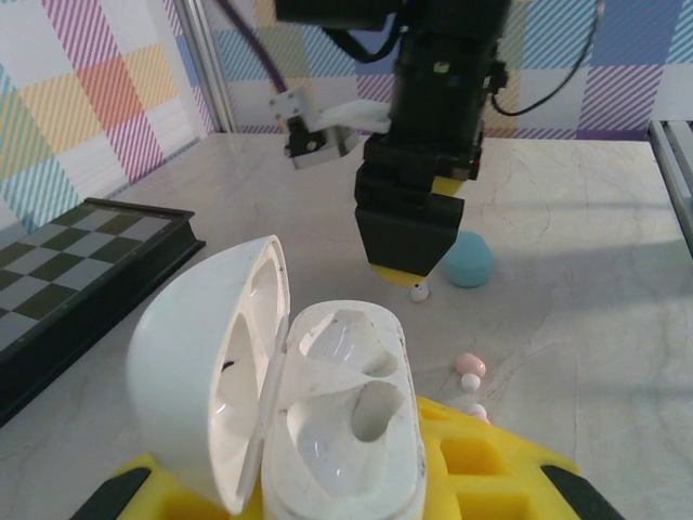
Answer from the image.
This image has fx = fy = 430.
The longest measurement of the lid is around 3.3cm.
